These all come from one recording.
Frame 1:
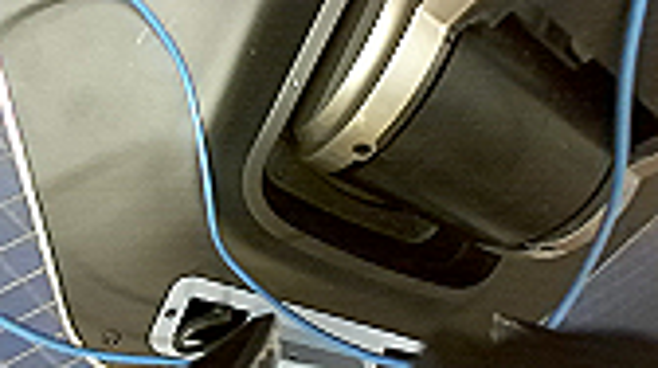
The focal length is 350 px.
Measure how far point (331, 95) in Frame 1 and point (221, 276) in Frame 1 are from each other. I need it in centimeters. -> Somewhere around 14.0 cm.
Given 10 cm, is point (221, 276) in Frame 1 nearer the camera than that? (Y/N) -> N.
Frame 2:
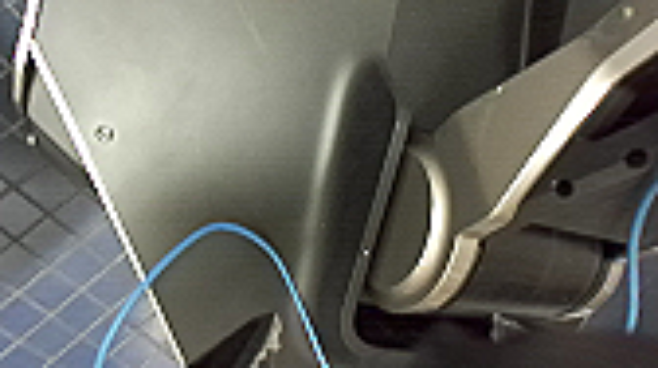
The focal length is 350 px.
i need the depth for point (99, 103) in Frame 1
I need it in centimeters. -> About 18.9 cm from the camera.
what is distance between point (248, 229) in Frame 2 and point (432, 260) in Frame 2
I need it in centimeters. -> They're about 12.9 cm apart.
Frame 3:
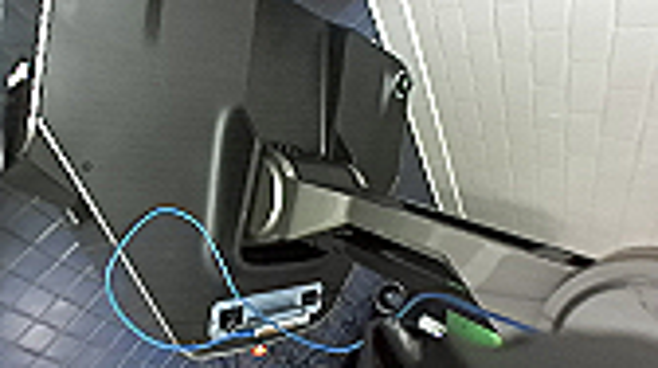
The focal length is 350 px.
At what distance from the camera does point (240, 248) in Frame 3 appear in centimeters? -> Point (240, 248) in Frame 3 sits about 47.4 cm away.
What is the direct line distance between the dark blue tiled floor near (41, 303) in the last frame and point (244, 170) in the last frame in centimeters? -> Estimated: 45.9 cm.
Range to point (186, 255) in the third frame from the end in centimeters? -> Somewhere near 22.1 cm.
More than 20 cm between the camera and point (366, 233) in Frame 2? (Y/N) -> Y.
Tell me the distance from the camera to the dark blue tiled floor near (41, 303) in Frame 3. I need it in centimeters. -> Roughly 60.1 cm.
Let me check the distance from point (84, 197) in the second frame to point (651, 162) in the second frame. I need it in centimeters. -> 60.0 cm or so.
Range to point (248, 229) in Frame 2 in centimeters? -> Maybe 25.5 cm.
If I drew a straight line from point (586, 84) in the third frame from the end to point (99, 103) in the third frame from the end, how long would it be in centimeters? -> The distance is about 25.0 cm.
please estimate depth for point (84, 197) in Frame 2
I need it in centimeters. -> Maybe 50.1 cm.
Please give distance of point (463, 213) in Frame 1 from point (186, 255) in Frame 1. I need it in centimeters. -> Just about 16.8 cm.
